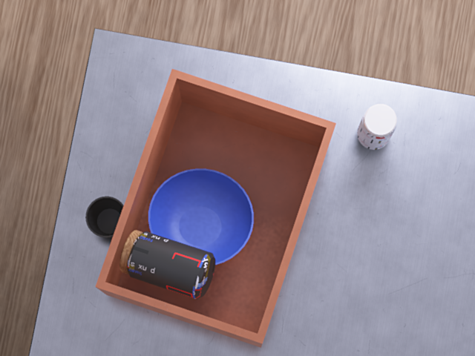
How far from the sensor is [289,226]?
9.303 ft

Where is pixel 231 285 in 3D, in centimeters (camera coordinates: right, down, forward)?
(-1.2, 19.9, 282.1)

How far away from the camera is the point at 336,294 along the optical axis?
282.0 cm

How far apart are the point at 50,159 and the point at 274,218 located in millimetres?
873

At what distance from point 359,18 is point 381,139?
906mm

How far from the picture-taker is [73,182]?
2852mm

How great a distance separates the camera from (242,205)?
275.9 cm

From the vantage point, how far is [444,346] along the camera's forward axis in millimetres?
2806

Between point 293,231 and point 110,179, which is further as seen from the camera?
point 110,179

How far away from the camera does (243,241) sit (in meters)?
2.72

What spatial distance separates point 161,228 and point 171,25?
0.95 metres

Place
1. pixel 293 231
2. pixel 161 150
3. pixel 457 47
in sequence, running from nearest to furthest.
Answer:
pixel 293 231 → pixel 161 150 → pixel 457 47

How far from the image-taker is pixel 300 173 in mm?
2849

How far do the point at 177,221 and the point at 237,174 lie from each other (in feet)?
0.53

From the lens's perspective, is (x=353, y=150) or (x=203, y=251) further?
(x=353, y=150)

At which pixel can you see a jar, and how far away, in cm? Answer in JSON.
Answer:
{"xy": [377, 127], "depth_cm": 271.6}

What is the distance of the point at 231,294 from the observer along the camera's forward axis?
281.8 centimetres

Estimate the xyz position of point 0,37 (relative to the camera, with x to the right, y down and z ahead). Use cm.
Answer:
(-55.5, -32.9, 358.5)
